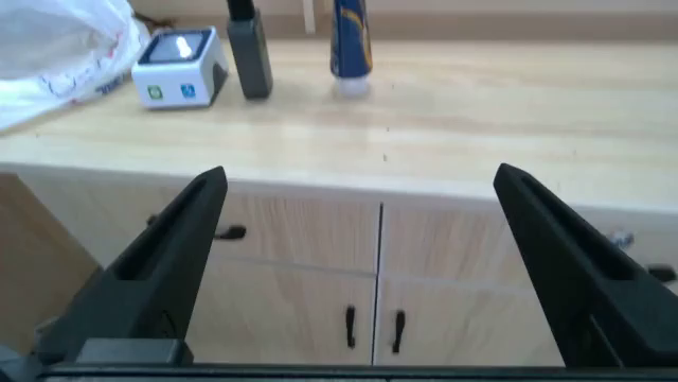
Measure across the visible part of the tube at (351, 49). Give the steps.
Physical size ≈ 5.0 cm
Endpoints: (331, 49), (371, 49)
Apparent size = 371 - 331 = 40 px
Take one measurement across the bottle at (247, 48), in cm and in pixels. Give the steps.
Physical size ≈ 4.4 cm
Endpoints: (232, 52), (266, 45)
Apparent size = √((266 - 232)² + (52 - 45)²) = 35 px
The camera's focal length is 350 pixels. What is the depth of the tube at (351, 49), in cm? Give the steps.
Distance from the camera = focal length · physical size / apparent size = 350 · 5.0 / 40 = 43.8 cm
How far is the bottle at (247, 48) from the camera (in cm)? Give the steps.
Distance from the camera = focal length · physical size / apparent size = 350 · 4.4 / 35 = 44.0 cm
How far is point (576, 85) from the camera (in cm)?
46.2
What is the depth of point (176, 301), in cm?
8.3
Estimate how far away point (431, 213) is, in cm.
35.9
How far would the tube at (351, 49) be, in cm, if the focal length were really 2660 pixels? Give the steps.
Distance from the camera = focal length · physical size / apparent size = 2660 · 5.0 / 40 = 332.5 cm
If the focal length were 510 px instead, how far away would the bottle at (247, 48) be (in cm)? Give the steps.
Distance from the camera = focal length · physical size / apparent size = 510 · 4.4 / 35 = 64.1 cm
